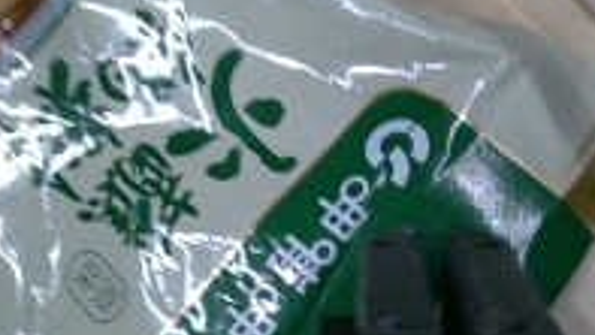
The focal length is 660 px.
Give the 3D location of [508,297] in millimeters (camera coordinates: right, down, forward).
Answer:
(26, 16, 78)

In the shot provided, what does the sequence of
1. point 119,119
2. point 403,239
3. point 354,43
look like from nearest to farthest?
point 403,239 → point 354,43 → point 119,119

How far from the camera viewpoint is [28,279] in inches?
5.17

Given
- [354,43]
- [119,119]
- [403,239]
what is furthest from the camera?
[119,119]

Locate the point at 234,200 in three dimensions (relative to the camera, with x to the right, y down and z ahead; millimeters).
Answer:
(-11, 6, 122)

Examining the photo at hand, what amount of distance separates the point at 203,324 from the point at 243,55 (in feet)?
0.175

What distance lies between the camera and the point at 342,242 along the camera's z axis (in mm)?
110

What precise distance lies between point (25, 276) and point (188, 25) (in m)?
0.059

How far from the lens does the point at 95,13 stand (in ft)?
0.470

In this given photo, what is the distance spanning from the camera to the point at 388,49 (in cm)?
11.2

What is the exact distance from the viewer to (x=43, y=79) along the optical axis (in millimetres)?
142

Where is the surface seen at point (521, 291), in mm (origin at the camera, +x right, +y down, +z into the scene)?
(28, 15, 79)

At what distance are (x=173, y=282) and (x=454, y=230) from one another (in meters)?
0.053

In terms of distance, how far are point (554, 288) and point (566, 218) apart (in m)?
0.013

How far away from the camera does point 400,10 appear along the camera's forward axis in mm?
118

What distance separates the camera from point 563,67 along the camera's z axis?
120 mm

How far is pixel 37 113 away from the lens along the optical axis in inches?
5.53

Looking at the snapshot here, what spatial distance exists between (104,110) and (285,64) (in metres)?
0.038

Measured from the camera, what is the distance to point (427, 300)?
79 mm

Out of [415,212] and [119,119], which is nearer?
[415,212]

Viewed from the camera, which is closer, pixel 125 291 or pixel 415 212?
pixel 415 212

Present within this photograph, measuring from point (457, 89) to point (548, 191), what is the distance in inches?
0.93
